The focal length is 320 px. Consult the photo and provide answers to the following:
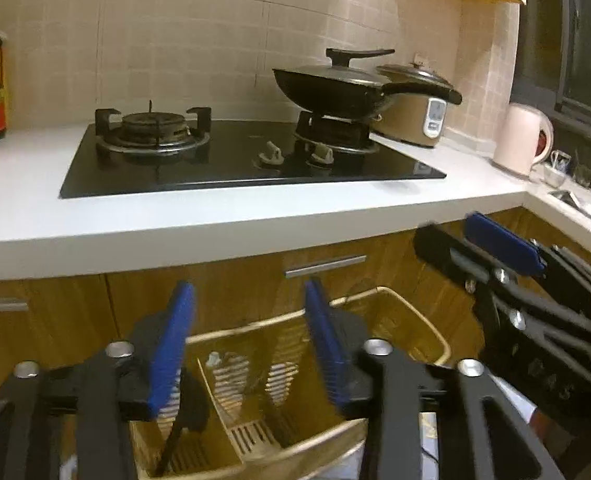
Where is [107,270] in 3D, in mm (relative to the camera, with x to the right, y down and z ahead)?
(-194, 36, 296)

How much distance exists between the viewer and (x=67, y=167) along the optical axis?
387 millimetres

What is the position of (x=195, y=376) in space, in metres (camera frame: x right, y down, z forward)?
(-0.052, 0.076, 0.160)

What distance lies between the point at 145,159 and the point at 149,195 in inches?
5.26

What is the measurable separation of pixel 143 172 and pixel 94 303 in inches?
7.69

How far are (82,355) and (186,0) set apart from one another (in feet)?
2.72

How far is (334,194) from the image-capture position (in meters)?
0.46

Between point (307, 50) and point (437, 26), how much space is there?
68.1cm

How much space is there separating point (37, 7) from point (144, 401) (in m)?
0.90

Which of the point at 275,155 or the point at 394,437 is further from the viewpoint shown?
the point at 275,155

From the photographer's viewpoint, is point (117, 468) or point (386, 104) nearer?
point (117, 468)

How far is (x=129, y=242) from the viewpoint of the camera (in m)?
0.29

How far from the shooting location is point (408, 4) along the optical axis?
0.93 metres

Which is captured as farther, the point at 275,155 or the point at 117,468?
the point at 275,155

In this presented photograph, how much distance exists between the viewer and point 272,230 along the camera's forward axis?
0.37 metres

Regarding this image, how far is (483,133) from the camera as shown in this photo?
4.016 ft

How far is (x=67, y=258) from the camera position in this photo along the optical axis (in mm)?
265

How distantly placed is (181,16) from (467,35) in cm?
122.5

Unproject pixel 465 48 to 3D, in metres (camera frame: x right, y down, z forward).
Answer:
(0.810, -0.824, 1.118)

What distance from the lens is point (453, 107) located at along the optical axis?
1274 mm

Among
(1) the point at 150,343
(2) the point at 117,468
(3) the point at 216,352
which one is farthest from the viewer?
(3) the point at 216,352

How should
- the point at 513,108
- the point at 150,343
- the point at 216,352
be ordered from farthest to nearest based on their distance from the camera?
the point at 513,108
the point at 216,352
the point at 150,343

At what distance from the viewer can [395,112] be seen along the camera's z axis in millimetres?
918
